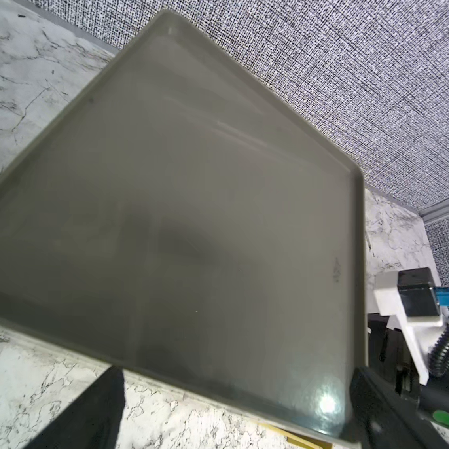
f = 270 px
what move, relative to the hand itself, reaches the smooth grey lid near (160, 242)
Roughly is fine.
I'd say 1 in left, 1 in up and 2 in forward.
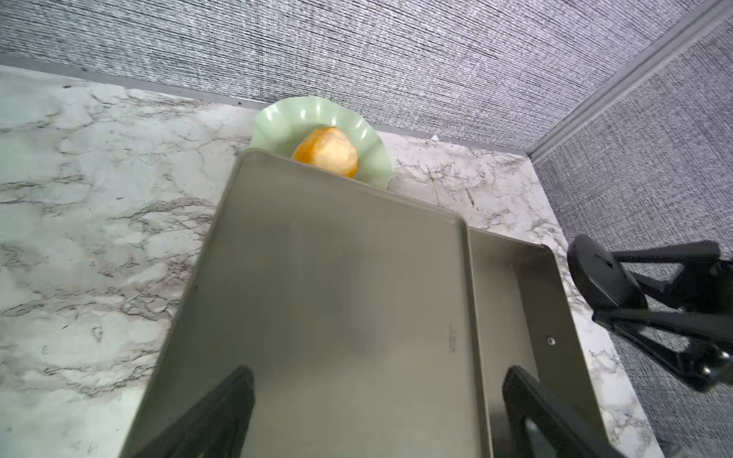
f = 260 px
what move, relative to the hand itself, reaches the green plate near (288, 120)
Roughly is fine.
I'd say 5 in left, 2 in up and 15 in forward.
